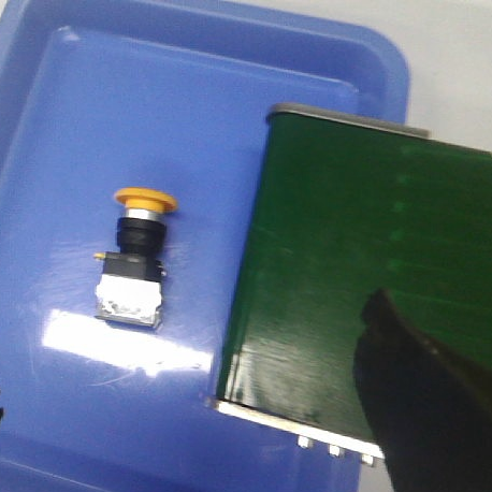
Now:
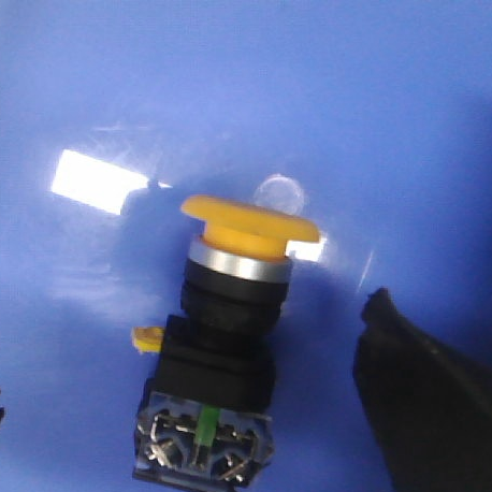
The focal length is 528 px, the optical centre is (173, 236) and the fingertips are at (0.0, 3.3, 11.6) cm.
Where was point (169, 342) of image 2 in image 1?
[110, 254]
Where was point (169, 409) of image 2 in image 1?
[110, 282]
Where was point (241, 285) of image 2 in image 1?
[142, 222]
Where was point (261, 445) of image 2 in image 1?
[156, 297]
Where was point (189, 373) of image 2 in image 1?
[119, 264]
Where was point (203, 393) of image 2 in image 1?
[126, 273]
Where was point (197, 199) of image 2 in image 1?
[122, 189]
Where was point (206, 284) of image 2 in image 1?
[126, 224]
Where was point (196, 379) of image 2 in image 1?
[122, 267]
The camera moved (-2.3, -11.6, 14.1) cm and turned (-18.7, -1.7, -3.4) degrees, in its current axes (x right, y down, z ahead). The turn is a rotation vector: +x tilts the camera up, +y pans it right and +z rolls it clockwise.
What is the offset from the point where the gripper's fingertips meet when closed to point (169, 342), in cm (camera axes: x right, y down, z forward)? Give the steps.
Same point in image 1: (110, 254)
Lens distortion: small
Corrected for the turn = (110, 254) rotated by (18.7, 1.7, 3.4) degrees = (128, 74)
Disparity in y = 74 - 342 = -268 px
Pixels from centre = 74 - 236 = -162 px
Depth = (focal length × move down - pixels from centre × move ahead) / disparity = (528 × (-11.6) - (-162) × 14.1) / (-268) = (-6124.8 - (-2284.2)) / (-268) = -3840.6 / (-268) = 14.3 cm
Right of the camera = (x - centre x) × depth / focal length = (169 - 173) × 14.3 / 528 = -0.1 cm
Down from the camera = (y - centre y) × depth / focal length = (342 - 236) × 14.3 / 528 = 2.9 cm
Offset = (right, down, depth) - fingertips = (-0.1, 2.9, 14.3) - (0.0, 3.3, 11.6) = (-0.1, -0.4, 2.7) cm
Would the fingertips close on that exact spot? no
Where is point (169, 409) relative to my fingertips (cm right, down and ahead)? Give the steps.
Same point in image 1: (110, 282)
Lens distortion: small
Corrected for the turn = (110, 282) rotated by (18.7, 1.7, 3.4) degrees = (127, 104)
Disparity in y = 104 - 409 = -305 px
Pixels from centre = 104 - 236 = -132 px
Depth = (focal length × move down - pixels from centre × move ahead) / disparity = (528 × (-11.6) - (-132) × 14.1) / (-305) = (-6124.8 - (-1861.2)) / (-305) = -4263.6 / (-305) = 14.0 cm
Right of the camera = (x - centre x) × depth / focal length = (169 - 173) × 14.0 / 528 = -0.1 cm
Down from the camera = (y - centre y) × depth / focal length = (409 - 236) × 14.0 / 528 = 4.6 cm
Offset = (right, down, depth) - fingertips = (-0.1, 4.6, 14.0) - (0.0, 3.3, 11.6) = (-0.1, 1.3, 2.4) cm
Would the fingertips close on that exact spot? no
